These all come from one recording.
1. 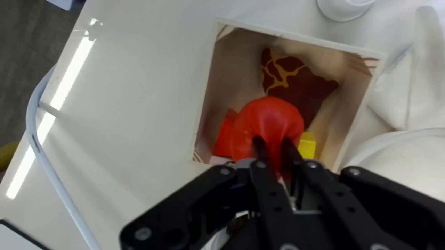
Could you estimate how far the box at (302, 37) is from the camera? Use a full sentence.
The box at (302, 37) has a depth from the camera of 19.3 cm.
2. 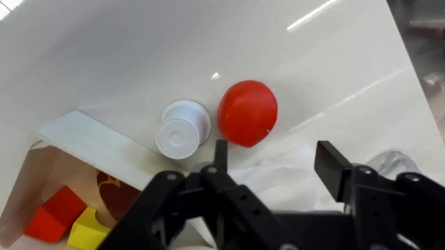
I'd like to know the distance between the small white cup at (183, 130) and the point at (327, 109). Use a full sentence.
The Euclidean distance from the small white cup at (183, 130) to the point at (327, 109) measures 14.4 cm.
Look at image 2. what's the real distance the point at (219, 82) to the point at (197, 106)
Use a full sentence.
The direct distance between the point at (219, 82) and the point at (197, 106) works out to 3.2 cm.
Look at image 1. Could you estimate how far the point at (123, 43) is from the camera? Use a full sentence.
From where the picture was taken, the point at (123, 43) is about 27.7 cm away.
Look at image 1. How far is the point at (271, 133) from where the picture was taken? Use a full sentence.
The distance between the lens and the point at (271, 133) is 16.2 cm.
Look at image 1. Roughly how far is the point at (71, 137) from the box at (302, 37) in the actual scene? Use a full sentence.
The estimated distance from the box at (302, 37) to the point at (71, 137) is 30.0 cm.
